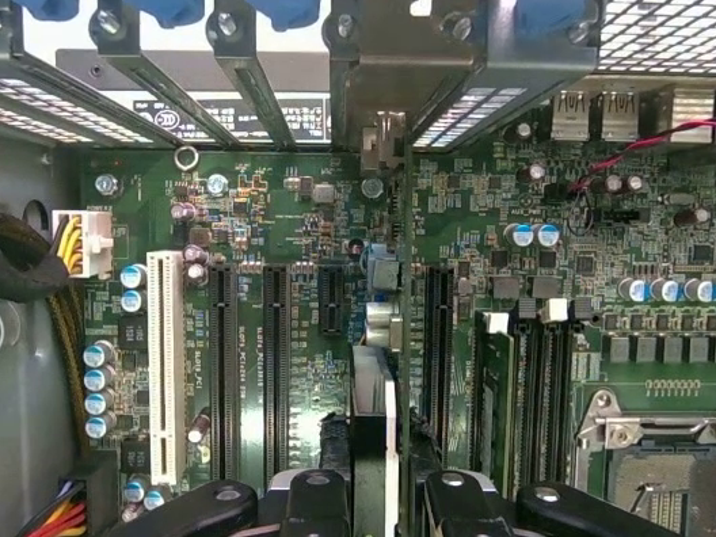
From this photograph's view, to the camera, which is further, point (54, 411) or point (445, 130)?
point (54, 411)

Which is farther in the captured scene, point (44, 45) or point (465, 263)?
point (465, 263)

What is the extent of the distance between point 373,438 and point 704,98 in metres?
0.157

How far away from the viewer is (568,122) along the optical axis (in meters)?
0.189

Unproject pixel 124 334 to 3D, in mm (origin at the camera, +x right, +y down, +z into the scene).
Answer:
(-89, 25, 199)

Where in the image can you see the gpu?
[374, 414]

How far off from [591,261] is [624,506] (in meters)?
0.100

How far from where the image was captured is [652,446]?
0.213 m

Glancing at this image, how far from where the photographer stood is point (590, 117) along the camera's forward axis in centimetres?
19.3

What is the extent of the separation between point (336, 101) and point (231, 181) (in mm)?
88

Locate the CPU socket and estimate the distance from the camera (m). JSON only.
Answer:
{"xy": [670, 461], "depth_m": 0.214}

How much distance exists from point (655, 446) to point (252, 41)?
0.213m

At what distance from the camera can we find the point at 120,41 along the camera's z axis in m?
0.091

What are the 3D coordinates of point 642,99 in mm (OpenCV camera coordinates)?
(99, -59, 187)

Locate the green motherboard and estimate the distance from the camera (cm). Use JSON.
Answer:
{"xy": [277, 209], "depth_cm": 20.1}

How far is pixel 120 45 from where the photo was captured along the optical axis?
0.092m

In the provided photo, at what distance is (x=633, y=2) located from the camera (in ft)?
0.379

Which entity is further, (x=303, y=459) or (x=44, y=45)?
(x=303, y=459)

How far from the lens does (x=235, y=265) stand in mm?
202

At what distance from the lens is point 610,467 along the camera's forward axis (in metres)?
0.213
